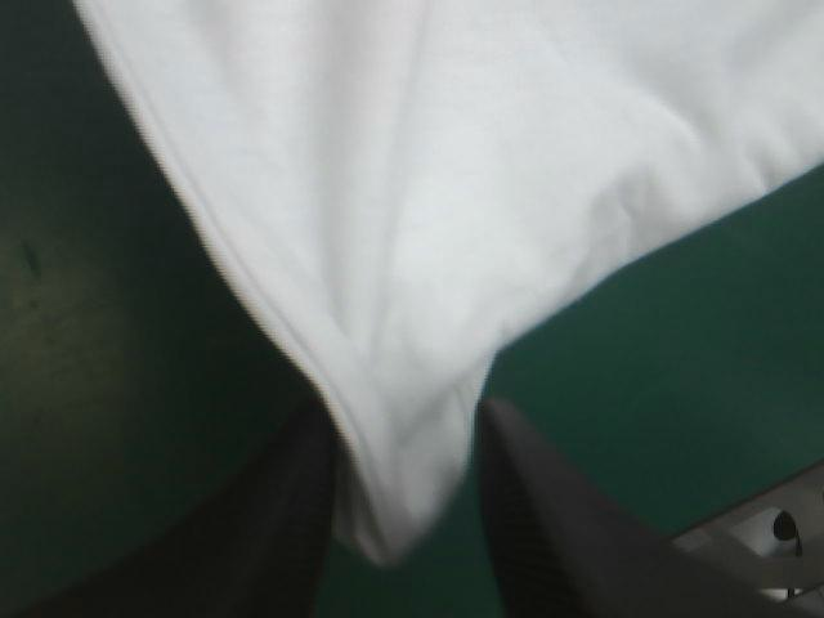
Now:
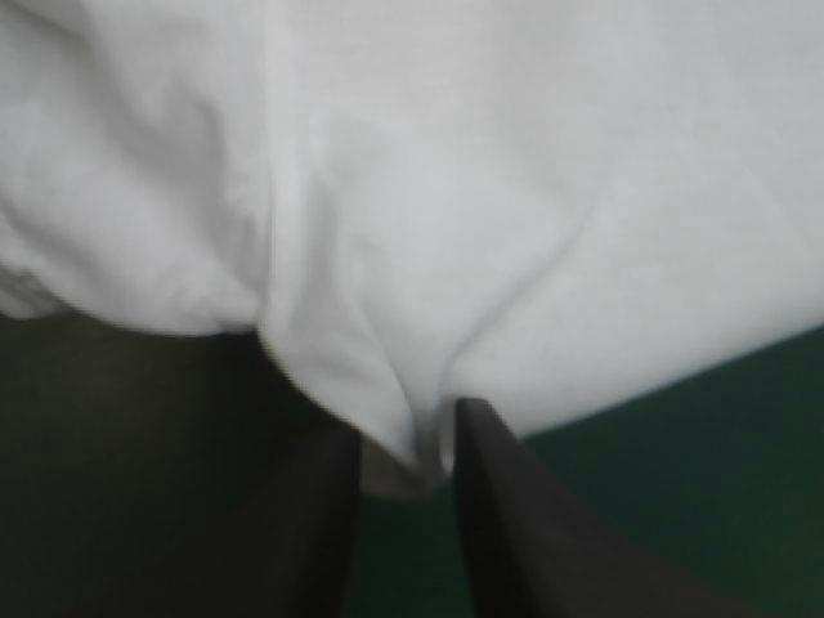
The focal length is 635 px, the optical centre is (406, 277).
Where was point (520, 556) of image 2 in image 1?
on the gripper
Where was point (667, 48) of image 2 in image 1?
out of view
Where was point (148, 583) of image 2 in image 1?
on the gripper
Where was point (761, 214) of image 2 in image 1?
out of view
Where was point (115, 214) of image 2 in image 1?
out of view
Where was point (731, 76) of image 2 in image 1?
out of view
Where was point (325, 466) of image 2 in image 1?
on the gripper
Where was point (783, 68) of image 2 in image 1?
out of view
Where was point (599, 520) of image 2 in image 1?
on the gripper
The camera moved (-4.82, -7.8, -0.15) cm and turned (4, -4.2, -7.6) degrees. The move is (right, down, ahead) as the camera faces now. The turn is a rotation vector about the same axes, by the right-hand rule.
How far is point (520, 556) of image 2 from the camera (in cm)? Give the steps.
In image 1: it moves with the camera, so can't triangulate
Depth: about 7.7 cm
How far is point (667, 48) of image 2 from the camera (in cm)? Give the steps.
In image 1: out of view, so can't triangulate
Depth: about 15.0 cm
